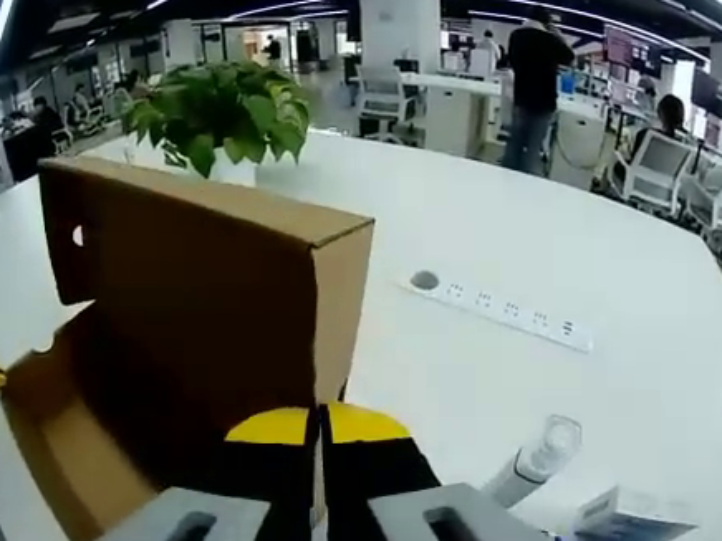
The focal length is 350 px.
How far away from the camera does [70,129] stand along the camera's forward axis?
379.6cm

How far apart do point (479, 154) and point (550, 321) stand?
3.10 meters

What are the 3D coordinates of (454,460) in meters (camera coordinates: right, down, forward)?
(0.088, 0.170, 0.271)

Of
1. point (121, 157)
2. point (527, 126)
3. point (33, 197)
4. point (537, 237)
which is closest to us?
point (537, 237)

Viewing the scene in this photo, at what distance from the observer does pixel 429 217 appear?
24.88 inches

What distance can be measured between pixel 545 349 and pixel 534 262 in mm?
192

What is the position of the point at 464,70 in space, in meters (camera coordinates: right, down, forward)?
(1.678, -3.015, 4.552)

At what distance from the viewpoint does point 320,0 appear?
468.3cm

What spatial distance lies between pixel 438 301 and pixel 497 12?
663.4cm

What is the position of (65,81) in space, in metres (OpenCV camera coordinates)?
(-4.965, -3.231, 3.672)

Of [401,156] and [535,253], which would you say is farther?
[401,156]

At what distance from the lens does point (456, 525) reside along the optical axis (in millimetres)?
52

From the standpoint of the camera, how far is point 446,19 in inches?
197.38

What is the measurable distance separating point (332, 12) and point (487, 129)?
12.824 ft

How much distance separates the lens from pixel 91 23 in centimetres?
350.9

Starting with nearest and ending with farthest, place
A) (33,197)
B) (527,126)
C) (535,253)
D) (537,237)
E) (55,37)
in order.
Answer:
(535,253) < (537,237) < (33,197) < (527,126) < (55,37)

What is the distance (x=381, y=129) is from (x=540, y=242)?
3.13 metres

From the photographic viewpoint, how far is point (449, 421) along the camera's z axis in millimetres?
306

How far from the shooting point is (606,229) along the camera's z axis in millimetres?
621

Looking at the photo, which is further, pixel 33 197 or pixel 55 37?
pixel 55 37

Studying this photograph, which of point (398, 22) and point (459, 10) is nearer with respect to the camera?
point (398, 22)

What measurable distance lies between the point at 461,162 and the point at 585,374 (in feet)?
2.27

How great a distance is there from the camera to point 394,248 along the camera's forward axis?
545 millimetres
